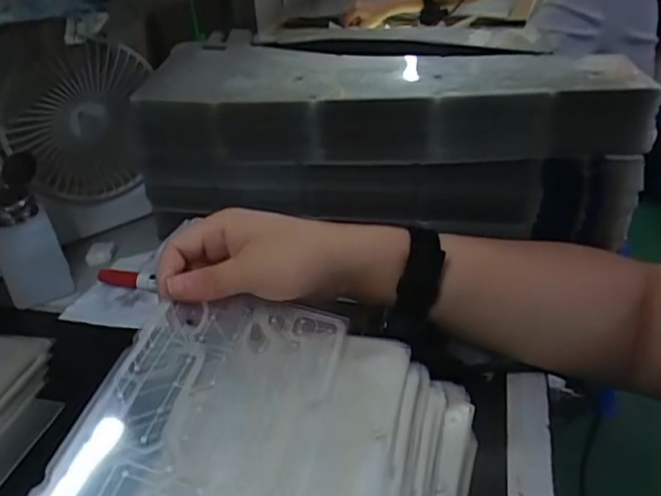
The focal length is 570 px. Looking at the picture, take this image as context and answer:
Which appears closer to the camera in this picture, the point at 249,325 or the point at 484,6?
the point at 249,325

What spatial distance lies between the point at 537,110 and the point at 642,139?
87mm

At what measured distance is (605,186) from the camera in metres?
0.446

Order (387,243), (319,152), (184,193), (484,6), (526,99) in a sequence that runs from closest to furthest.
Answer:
(387,243)
(526,99)
(319,152)
(184,193)
(484,6)

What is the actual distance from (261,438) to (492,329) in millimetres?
179

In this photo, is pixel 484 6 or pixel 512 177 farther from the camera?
pixel 484 6

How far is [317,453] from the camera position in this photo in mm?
310

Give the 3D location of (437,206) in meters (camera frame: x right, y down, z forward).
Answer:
(0.094, -0.036, 0.502)

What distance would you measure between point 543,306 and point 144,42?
0.806 metres

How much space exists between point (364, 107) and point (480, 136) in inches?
3.81

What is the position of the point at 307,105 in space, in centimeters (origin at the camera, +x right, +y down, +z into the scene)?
(-2.0, -12.1, 48.1)

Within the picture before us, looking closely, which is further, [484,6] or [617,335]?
[484,6]

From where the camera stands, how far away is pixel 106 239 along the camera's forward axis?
62.9cm

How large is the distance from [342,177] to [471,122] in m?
0.118

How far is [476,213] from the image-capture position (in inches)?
19.58

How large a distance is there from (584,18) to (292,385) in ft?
2.997

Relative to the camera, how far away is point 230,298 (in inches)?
14.91

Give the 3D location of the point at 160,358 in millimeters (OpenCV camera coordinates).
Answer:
(-101, 66, 338)

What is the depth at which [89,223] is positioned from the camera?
61.7 centimetres

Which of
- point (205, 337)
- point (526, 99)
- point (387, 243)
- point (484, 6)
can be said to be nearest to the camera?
point (205, 337)

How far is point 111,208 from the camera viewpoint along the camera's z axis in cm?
62.0

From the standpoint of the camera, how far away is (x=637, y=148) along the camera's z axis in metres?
0.449

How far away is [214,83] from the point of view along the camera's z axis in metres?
0.531
